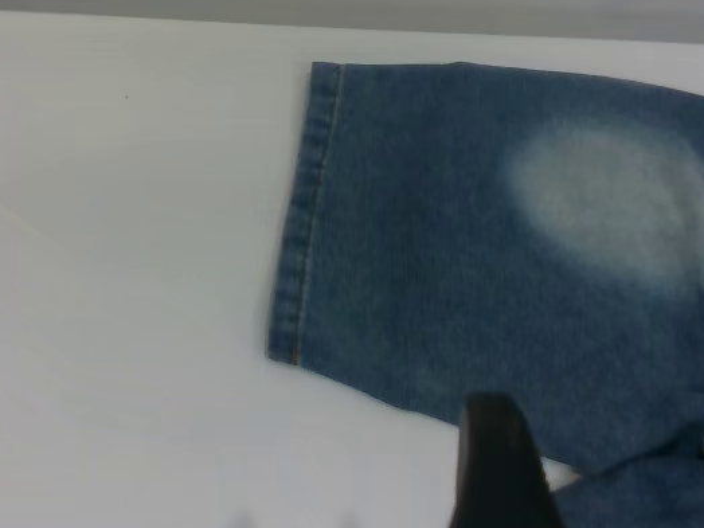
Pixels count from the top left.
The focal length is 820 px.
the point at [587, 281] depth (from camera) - 460 millimeters
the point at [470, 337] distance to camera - 439 millimeters
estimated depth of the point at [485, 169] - 479 millimeters
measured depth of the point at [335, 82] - 490 millimeters
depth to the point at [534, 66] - 518 millimeters
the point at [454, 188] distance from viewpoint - 472 millimeters
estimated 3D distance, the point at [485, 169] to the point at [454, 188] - 23 millimeters
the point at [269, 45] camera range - 499 millimeters
